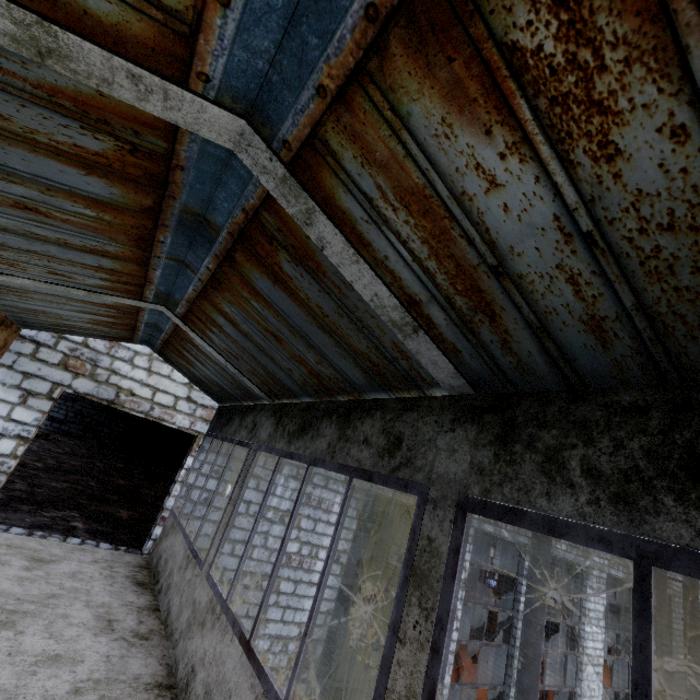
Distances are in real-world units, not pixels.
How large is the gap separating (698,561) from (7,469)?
7.90 m

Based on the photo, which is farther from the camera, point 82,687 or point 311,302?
point 82,687

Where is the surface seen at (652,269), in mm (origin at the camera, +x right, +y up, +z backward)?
(942, 250, -1090)

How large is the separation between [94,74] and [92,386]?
6330mm

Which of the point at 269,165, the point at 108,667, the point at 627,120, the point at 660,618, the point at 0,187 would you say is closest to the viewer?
the point at 627,120

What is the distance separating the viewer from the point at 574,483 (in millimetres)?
1438

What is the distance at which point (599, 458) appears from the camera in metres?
1.41

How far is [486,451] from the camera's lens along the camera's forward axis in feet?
6.01

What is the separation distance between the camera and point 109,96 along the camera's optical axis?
56.1 inches

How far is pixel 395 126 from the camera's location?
1187 millimetres

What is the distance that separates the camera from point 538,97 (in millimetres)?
933

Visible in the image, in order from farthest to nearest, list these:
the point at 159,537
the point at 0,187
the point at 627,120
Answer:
the point at 159,537 → the point at 0,187 → the point at 627,120

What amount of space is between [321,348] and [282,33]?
1.90 metres

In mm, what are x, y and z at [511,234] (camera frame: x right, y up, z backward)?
(576, 412, -1249)

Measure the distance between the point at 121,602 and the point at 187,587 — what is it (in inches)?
43.2

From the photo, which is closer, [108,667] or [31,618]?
[108,667]

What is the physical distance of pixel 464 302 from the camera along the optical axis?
1.60 meters

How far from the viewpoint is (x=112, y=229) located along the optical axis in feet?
8.09

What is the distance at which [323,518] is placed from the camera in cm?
826

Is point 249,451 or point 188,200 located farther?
point 249,451

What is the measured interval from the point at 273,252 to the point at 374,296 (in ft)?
2.32

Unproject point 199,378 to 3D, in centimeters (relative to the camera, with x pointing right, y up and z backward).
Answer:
(-273, -53, -636)

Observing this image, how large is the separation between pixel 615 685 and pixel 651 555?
23.2 metres
